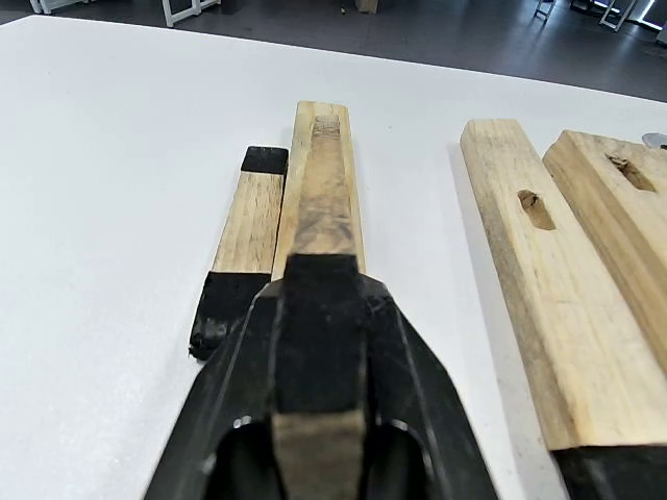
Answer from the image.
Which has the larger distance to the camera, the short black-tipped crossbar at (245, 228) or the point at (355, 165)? the point at (355, 165)
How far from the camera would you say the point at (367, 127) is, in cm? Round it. about 25 cm
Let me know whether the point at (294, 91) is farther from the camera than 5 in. yes
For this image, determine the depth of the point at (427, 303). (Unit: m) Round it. about 0.14 m
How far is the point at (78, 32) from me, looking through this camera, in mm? about 330 mm
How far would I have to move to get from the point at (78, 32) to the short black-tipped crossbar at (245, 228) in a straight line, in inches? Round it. about 15 in
